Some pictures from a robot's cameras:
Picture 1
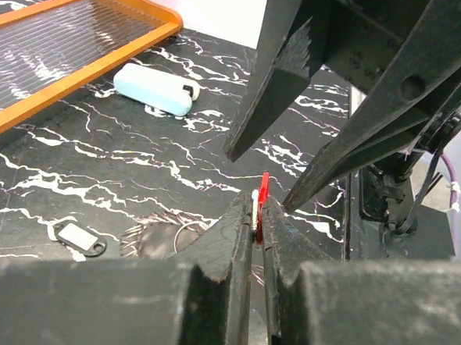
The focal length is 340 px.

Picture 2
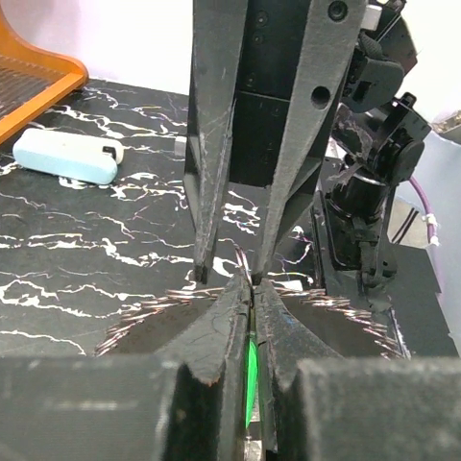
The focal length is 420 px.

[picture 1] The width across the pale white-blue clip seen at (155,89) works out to fifty millimetres.
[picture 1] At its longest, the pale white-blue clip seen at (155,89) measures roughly one hundred six millimetres.
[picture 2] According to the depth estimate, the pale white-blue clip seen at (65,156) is four hundred thirty millimetres from the camera.
